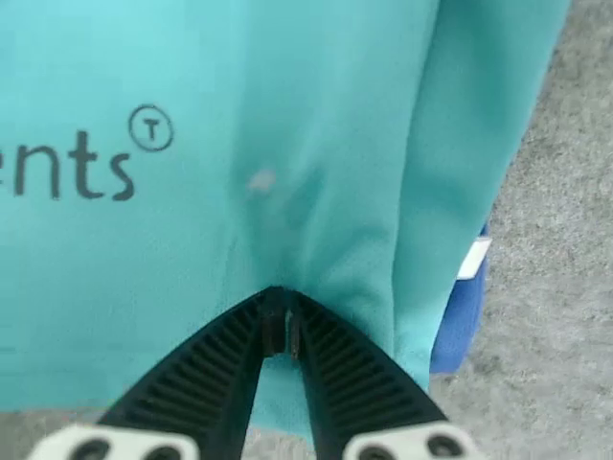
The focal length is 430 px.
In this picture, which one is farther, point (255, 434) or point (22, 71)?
point (255, 434)

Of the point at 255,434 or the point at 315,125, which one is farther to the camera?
the point at 255,434

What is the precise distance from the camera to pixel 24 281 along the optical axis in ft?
0.368

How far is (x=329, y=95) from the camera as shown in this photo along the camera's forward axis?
11.2cm

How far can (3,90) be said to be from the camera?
10.3cm

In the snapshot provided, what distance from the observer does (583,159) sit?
17.5cm

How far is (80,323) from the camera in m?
0.118

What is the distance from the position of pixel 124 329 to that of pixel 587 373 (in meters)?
0.215

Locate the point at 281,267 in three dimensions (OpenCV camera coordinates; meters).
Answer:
(-0.010, 0.011, 0.128)

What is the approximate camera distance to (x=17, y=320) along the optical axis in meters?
0.113

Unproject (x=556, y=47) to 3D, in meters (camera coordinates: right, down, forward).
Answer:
(0.089, -0.068, 0.160)

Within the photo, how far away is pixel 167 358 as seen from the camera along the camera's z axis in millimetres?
95

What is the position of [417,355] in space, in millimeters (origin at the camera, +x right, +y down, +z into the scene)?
(32, 39, 134)

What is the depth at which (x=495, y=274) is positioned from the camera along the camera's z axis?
191 mm

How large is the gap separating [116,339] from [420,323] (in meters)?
0.089

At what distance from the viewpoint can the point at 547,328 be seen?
203mm

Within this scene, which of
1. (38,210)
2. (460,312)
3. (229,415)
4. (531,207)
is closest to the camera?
(229,415)

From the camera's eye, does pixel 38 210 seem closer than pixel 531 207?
Yes

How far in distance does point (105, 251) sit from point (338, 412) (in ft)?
0.242

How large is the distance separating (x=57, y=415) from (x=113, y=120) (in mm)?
157

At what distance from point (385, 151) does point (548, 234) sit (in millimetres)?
109

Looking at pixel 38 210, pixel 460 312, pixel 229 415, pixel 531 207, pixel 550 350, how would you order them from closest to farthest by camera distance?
pixel 229 415, pixel 38 210, pixel 460 312, pixel 531 207, pixel 550 350

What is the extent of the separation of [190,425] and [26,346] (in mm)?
64
